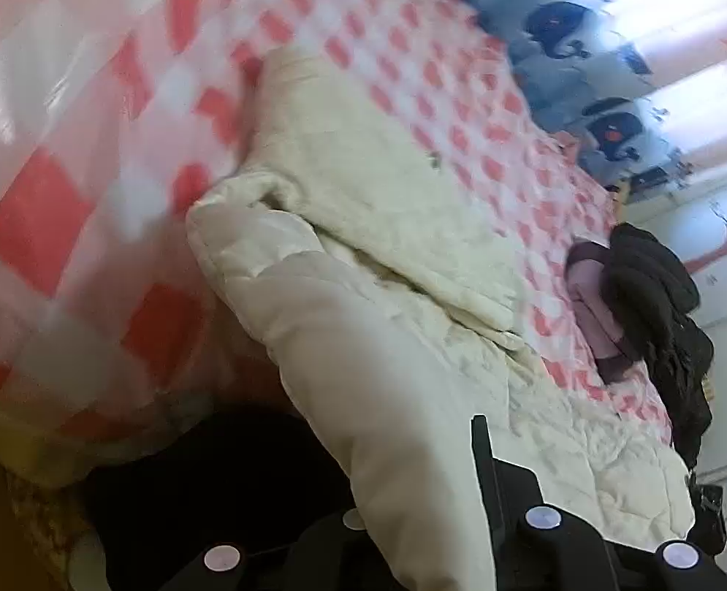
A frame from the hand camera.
From the viewpoint of this photo, point column 74, row 219 is 22.5 cm away.
For point column 190, row 139 versus point column 714, row 440, closer to the camera is point column 190, row 139.
Point column 638, row 367 has a depth from the camera of 118.6 cm.
